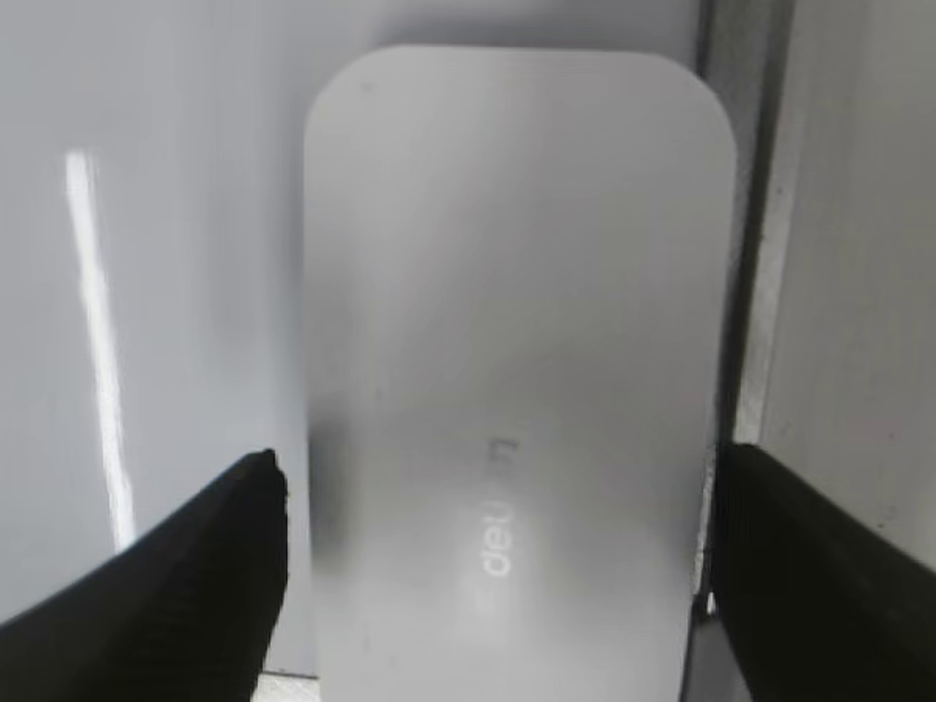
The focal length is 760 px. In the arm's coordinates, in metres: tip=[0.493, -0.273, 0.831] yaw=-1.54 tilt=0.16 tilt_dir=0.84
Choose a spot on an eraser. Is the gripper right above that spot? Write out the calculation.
Eraser: at (516, 397)
Where the gripper would land: (498, 490)
Offset right in the picture: about 0.002 m
Offset up in the picture: about 0.015 m
Picture right, in the arm's axes = (cos(yaw), sin(yaw)) = (cos(-1.54), sin(-1.54)) = (0.031, -1.000)
Picture up, in the arm's axes = (-sin(yaw), cos(yaw)) = (1.000, 0.031)
Move = offset right * picture right + offset up * picture up = 0.002 * (0.031, -1.000) + 0.015 * (1.000, 0.031) = (0.015, -0.002) m
Goal = tip + move = (0.493, -0.273) + (0.015, -0.002) = (0.508, -0.275) m
Length of the move = sqrt(0.015^2 + (-0.002)^2) = 0.015 m
Lined up (within 0.02 m)? 0.015 < 0.02, so yes
